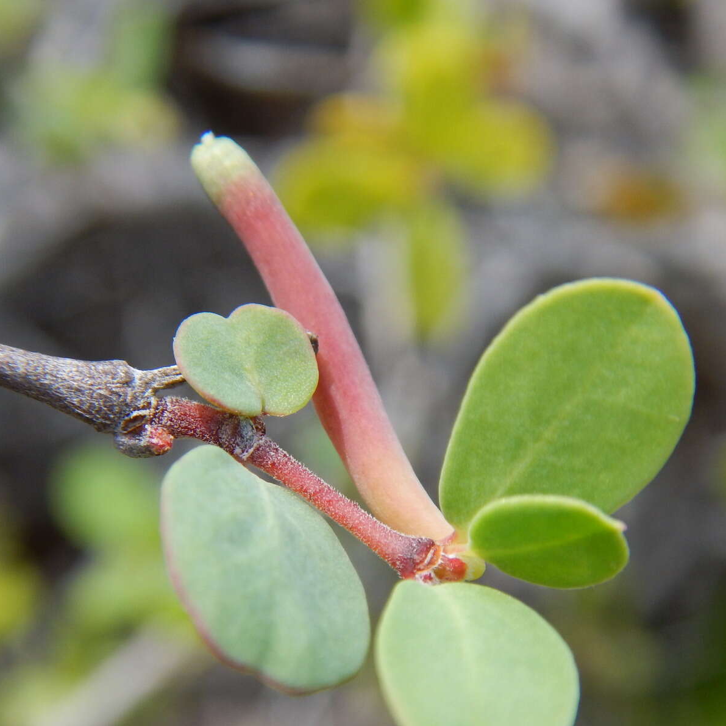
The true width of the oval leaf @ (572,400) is 11 millimetres.
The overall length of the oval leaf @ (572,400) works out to 16 millimetres.
